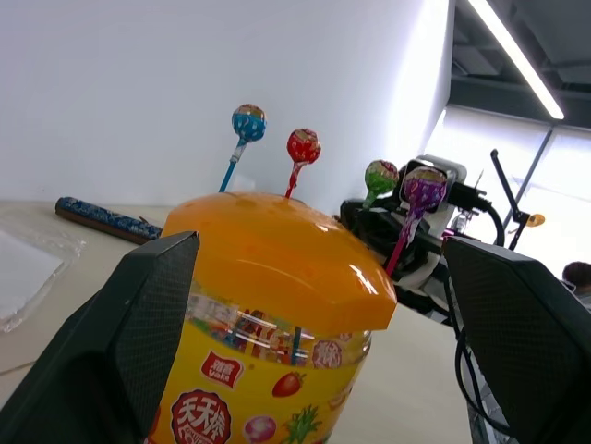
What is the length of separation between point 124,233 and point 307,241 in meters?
0.518

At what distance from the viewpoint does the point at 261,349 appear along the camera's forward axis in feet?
0.537

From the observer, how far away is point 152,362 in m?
0.070

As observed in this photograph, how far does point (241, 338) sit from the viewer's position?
0.164m

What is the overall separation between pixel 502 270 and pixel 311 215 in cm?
13.9

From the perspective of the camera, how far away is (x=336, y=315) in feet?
0.534

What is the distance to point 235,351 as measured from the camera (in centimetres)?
16.5

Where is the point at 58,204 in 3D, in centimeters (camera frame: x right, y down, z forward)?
(-38.8, -3.1, 59.6)

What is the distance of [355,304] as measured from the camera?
6.57 inches

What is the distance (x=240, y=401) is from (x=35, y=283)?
1.097ft

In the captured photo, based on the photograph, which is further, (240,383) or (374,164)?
(374,164)

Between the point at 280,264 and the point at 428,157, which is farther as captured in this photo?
the point at 428,157

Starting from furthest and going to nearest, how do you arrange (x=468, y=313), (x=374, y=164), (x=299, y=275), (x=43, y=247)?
1. (x=43, y=247)
2. (x=374, y=164)
3. (x=299, y=275)
4. (x=468, y=313)

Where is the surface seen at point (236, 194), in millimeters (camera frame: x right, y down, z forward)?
(-34, -17, 214)

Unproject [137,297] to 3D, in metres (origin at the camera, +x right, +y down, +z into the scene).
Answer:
(-0.028, 0.013, 0.064)

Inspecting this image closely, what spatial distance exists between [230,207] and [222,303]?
0.050 m

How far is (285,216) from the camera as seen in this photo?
0.621 feet

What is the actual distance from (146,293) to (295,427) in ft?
0.462

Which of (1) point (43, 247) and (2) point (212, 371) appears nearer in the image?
(2) point (212, 371)

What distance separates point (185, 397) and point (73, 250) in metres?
0.408

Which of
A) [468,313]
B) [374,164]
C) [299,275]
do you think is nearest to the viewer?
[468,313]

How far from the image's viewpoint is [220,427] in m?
0.170

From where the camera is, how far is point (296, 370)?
0.166m
